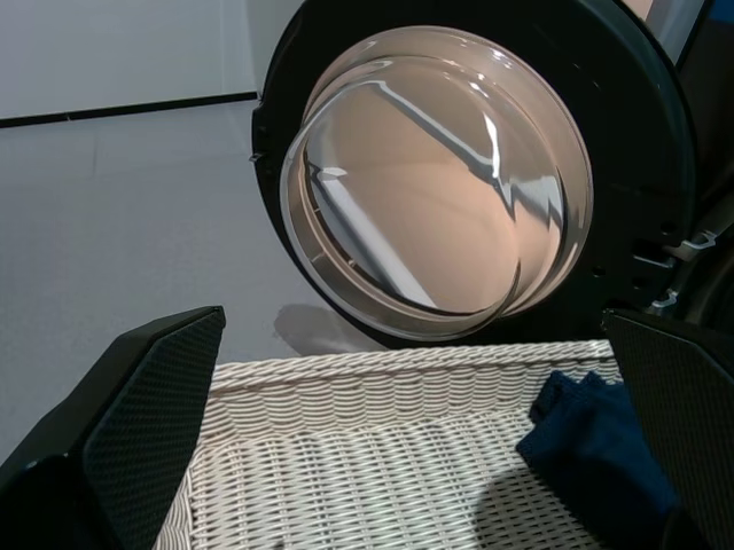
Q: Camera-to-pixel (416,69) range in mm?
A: approx. 334 millimeters
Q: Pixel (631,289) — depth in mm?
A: approx. 365 millimeters
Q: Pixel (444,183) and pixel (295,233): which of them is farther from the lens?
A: pixel (295,233)
